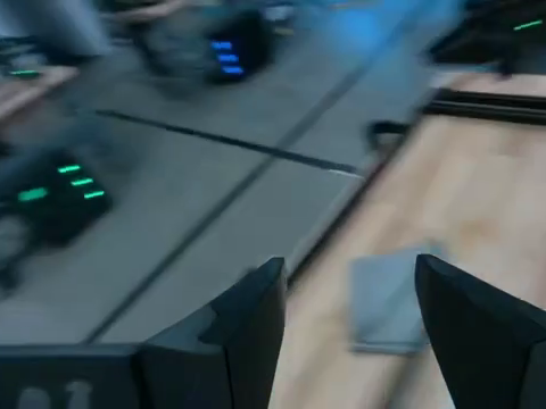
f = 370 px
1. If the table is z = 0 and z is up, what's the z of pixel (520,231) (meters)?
0.000 m.
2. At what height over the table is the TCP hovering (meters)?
0.415 m.
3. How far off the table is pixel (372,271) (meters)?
0.019 m.
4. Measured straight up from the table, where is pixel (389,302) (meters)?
0.018 m.
